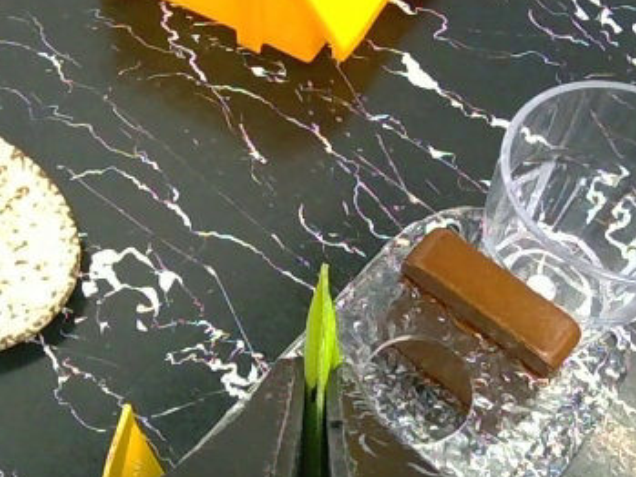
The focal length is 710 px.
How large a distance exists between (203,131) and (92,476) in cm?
17.5

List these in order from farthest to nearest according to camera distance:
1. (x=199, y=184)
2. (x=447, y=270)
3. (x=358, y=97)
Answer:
(x=358, y=97)
(x=199, y=184)
(x=447, y=270)

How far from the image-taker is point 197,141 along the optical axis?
1.176ft

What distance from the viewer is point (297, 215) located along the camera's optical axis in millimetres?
337

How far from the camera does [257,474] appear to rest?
85mm

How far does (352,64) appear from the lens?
39.0cm

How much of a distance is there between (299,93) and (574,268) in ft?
0.647

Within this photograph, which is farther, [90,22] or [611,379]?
[90,22]

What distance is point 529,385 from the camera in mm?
221

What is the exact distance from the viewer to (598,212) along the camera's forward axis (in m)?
0.303

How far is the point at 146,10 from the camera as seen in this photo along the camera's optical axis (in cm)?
40.6

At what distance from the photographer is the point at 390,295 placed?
0.235 meters

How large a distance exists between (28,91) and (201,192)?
4.40 inches

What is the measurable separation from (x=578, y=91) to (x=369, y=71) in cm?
14.9

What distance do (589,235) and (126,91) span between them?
0.785 ft

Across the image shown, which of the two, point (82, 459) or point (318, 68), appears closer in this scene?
point (82, 459)

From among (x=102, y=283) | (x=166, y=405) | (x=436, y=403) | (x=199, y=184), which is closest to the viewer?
(x=436, y=403)

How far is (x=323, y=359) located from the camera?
0.124 metres

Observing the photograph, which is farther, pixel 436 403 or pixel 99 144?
pixel 99 144

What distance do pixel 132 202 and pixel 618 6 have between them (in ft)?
0.986

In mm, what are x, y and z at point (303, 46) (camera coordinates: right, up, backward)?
(-8, 100, -378)

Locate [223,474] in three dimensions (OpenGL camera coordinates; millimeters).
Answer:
(-12, -29, -86)

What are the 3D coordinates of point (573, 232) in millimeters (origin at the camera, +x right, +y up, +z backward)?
(115, 3, -319)
